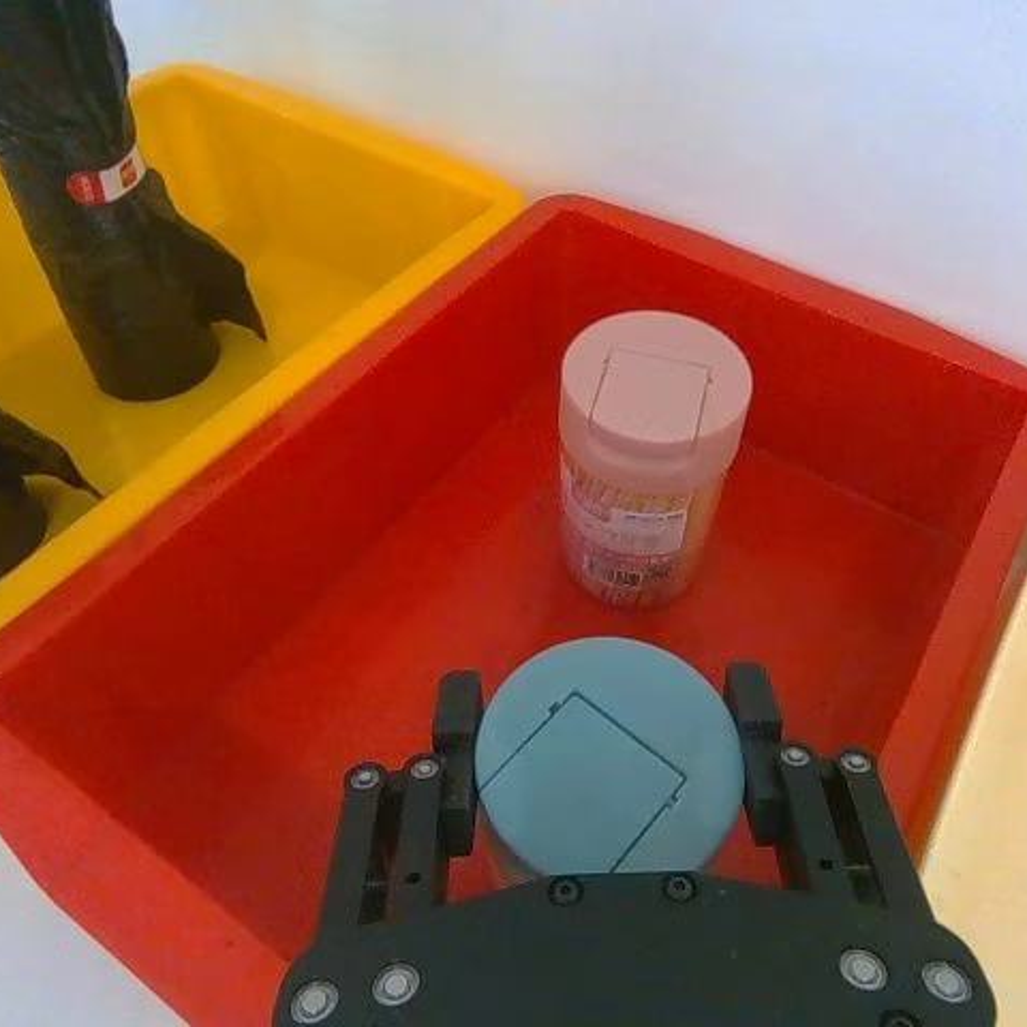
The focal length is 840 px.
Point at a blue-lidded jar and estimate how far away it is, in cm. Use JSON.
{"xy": [589, 796], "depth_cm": 14.1}
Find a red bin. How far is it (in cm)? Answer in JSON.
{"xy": [206, 621], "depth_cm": 22.1}
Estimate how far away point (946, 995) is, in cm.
8.9
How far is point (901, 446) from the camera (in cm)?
27.0
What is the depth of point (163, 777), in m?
0.229
